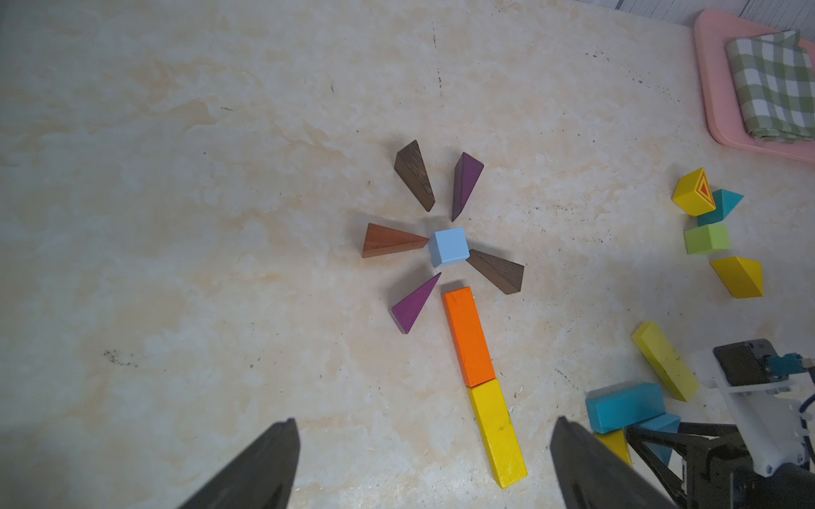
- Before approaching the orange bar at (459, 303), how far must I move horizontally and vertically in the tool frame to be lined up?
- 0.042 metres right, 0.067 metres down.
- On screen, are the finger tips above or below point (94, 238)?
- Below.
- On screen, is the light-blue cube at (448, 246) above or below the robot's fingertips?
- Above.
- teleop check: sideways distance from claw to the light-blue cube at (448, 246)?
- 0.030 metres right.
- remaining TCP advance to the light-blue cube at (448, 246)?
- 0.191 metres.
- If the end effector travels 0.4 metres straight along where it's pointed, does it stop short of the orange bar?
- No.
